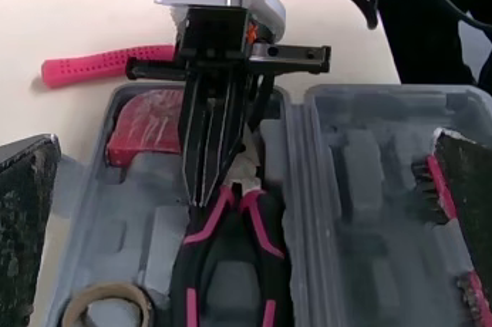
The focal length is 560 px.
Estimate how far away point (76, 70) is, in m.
0.403
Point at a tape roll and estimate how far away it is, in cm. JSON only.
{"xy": [101, 292], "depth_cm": 25.8}
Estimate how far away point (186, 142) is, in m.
0.296
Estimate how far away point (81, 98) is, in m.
0.391
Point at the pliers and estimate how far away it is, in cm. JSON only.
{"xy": [243, 201], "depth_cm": 29.0}
